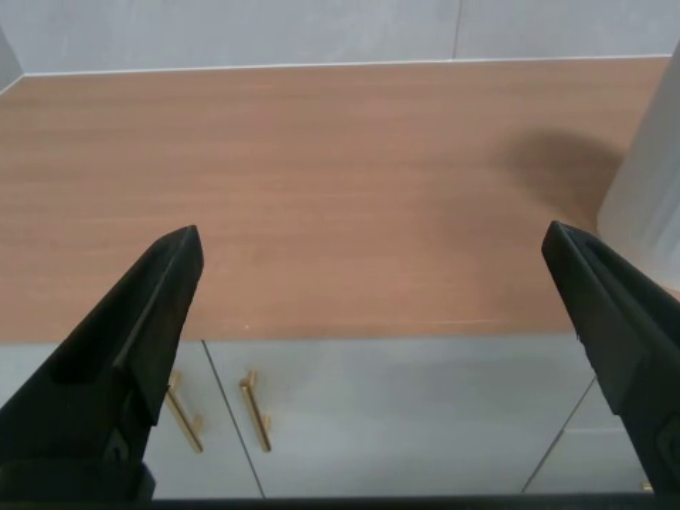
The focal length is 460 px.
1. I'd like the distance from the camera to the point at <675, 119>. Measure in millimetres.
365 millimetres
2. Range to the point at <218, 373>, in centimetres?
46.1 centimetres
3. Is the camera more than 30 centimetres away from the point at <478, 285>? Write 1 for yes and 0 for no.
1
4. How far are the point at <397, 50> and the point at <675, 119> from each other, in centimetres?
57.8 centimetres
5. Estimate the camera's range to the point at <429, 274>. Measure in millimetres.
447 millimetres
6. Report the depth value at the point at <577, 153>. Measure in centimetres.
61.1 centimetres
